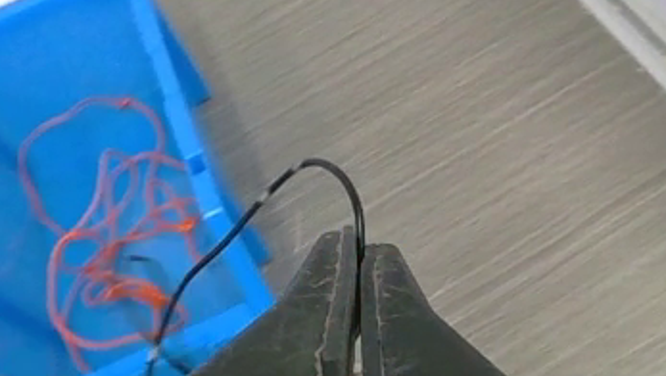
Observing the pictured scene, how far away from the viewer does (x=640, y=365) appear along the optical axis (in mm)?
430

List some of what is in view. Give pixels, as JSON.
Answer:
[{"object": "thin black strand", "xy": [348, 185]}]

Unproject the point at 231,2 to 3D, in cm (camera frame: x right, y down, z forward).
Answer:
(-7.5, -13.9, 62.1)

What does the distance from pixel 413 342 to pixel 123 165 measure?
49.6 cm

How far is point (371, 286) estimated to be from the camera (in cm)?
11.9

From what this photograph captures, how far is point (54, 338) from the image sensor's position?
0.503m

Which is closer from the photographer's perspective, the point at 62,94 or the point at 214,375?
the point at 214,375

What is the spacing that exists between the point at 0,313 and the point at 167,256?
0.105 meters

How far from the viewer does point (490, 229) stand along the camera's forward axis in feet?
1.593

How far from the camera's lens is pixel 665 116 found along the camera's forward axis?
0.492 metres

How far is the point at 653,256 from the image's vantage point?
0.454 meters

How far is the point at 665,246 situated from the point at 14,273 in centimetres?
37.2

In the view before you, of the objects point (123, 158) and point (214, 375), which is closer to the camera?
point (214, 375)

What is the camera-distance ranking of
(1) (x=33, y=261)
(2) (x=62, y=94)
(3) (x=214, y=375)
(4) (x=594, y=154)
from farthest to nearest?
1. (2) (x=62, y=94)
2. (1) (x=33, y=261)
3. (4) (x=594, y=154)
4. (3) (x=214, y=375)

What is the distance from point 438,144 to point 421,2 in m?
0.118

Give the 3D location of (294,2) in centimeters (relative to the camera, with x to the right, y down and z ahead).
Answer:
(-2.7, -13.6, 60.6)

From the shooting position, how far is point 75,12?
51.7cm

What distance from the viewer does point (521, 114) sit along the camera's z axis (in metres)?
0.516
